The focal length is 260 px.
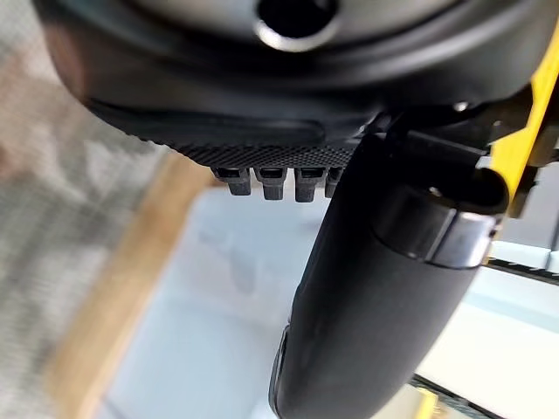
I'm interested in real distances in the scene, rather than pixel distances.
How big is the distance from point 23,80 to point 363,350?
55.2cm

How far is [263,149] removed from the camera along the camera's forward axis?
3.46 inches

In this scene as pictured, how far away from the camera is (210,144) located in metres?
0.070

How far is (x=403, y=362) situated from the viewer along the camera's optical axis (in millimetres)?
69

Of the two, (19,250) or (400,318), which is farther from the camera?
(19,250)

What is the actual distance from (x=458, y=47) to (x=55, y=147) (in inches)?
22.06

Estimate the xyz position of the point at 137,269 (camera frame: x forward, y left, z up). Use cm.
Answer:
(48.7, 28.5, -9.1)

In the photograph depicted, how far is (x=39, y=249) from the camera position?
43.5 centimetres

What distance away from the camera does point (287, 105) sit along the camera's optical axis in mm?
53

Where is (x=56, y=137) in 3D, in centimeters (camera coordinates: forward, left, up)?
(41.5, 37.4, 13.1)

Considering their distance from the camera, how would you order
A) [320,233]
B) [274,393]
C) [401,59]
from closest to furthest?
[401,59] → [320,233] → [274,393]

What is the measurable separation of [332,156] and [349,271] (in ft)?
0.143

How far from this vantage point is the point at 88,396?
0.423m

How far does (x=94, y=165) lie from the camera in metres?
0.465

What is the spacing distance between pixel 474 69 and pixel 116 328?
0.567 meters

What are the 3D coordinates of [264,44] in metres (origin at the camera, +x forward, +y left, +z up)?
(0.044, 0.005, 0.029)

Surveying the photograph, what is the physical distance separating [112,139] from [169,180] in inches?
4.68

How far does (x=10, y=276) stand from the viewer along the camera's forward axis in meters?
0.413

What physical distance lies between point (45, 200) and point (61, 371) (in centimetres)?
31.4

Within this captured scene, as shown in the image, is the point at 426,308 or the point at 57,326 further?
the point at 57,326

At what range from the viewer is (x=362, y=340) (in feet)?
0.221

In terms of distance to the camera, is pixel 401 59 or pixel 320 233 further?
pixel 320 233

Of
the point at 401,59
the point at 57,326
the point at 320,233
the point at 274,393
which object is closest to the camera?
the point at 401,59
